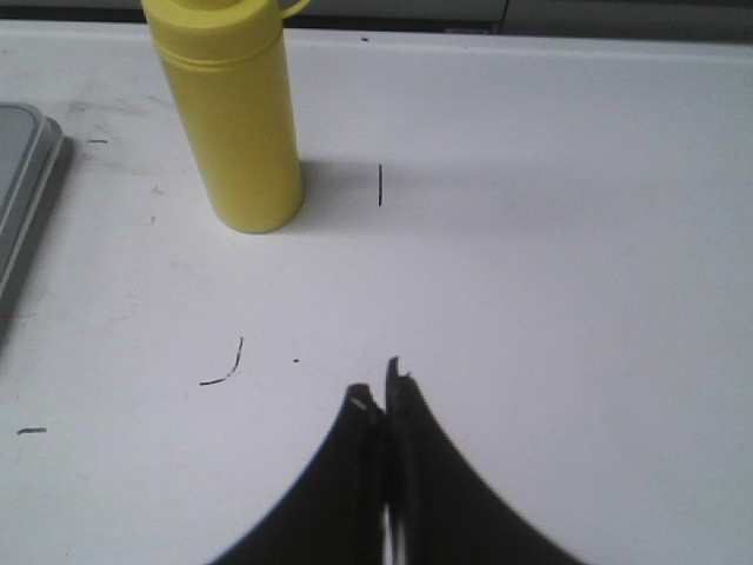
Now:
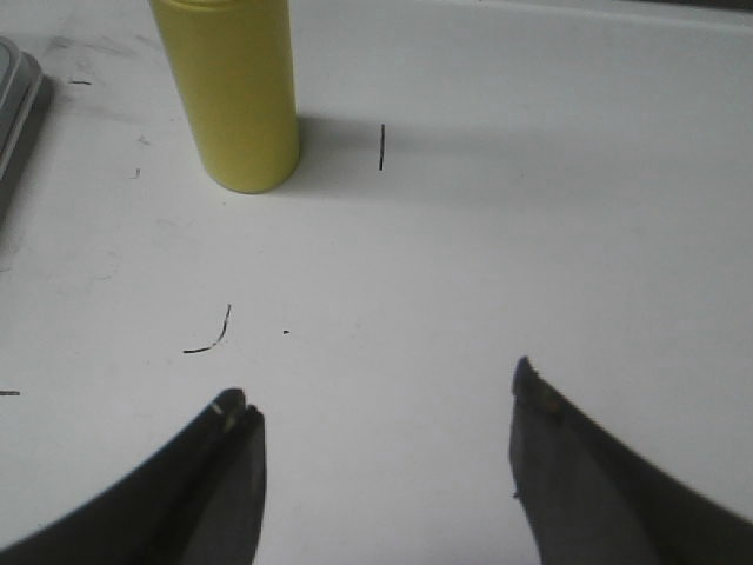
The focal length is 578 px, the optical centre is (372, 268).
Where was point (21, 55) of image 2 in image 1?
[44, 120]
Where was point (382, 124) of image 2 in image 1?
[380, 164]
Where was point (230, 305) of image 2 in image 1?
[242, 338]
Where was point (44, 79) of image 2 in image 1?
[64, 140]
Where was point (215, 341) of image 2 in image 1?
[229, 373]
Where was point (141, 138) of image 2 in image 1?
[156, 188]
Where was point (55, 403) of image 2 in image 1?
[80, 438]
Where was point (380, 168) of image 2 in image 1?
[380, 205]
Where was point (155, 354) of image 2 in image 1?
[173, 388]
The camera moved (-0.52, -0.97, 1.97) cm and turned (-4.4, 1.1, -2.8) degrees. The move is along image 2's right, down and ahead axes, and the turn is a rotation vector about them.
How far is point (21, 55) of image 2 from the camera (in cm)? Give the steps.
In image 1: (44, 120)
Lens distortion: small
Without the rotation = (44, 120) rotated by (4.4, -1.1, 2.8) degrees = (30, 53)
Disparity in x = 30 - 21 = 9 px, too small to triangulate
Depth by eye ~ 35.8 cm
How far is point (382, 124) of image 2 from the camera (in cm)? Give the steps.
In image 1: (380, 164)
Lens distortion: small
Without the rotation = (380, 164) rotated by (4.4, -1.1, 2.8) degrees = (375, 118)
Disparity in x = 375 - 382 = -7 px, too small to triangulate
Depth by eye ~ 40.2 cm
